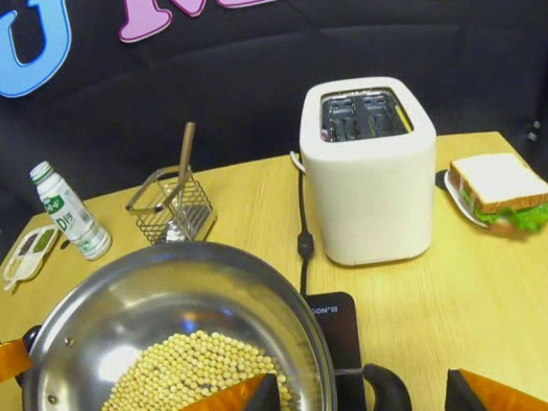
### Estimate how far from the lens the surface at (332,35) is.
59.5 centimetres

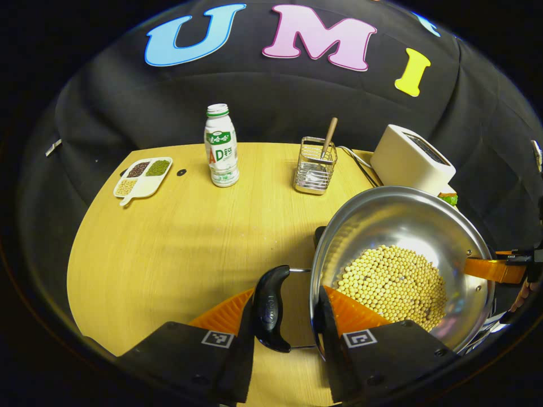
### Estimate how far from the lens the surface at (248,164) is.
47.0 centimetres

